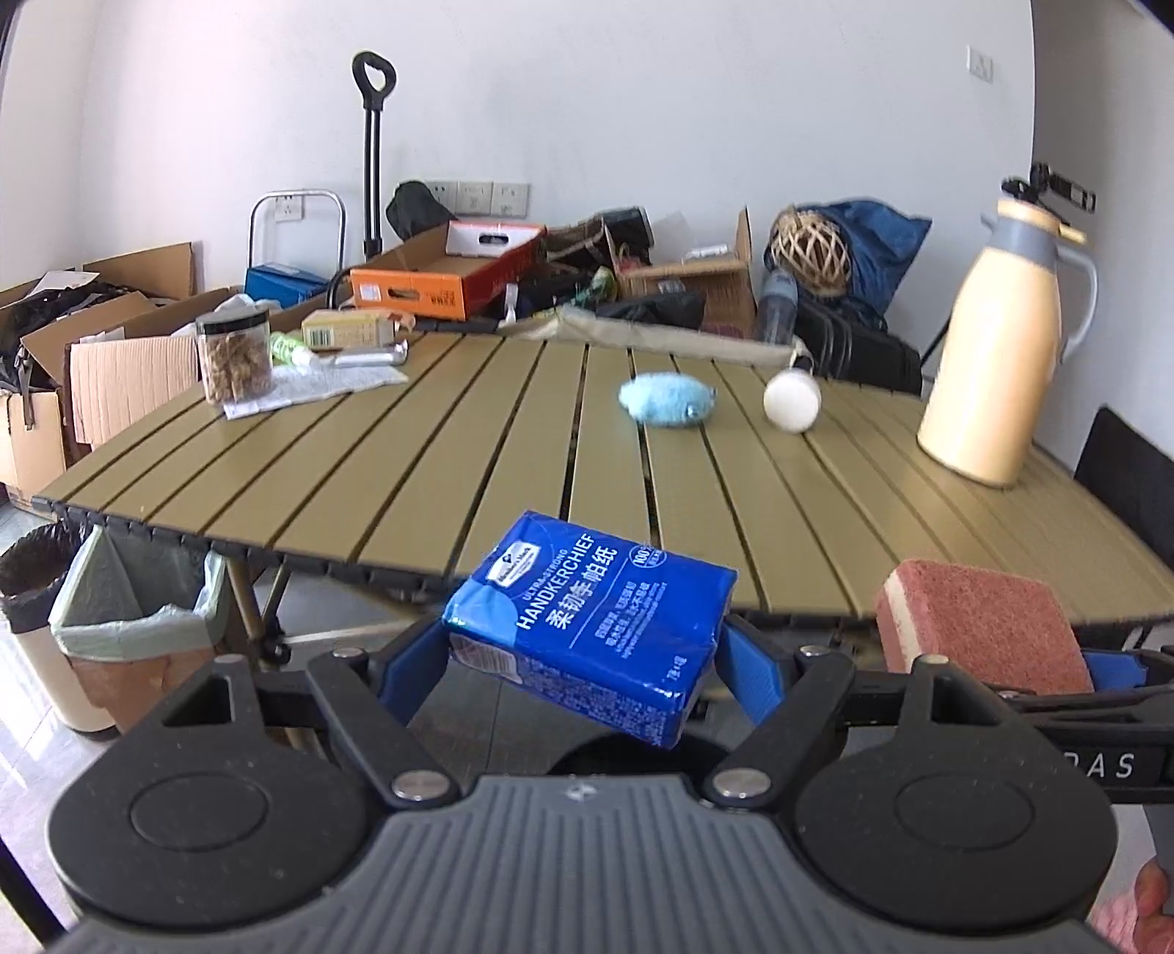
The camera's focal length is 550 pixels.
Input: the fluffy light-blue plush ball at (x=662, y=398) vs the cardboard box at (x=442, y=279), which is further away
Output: the cardboard box
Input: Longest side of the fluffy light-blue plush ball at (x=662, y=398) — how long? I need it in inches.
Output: 3.7 inches
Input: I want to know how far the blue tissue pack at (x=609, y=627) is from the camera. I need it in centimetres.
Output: 13.1 centimetres
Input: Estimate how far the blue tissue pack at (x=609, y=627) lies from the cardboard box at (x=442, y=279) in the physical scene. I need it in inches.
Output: 29.8 inches
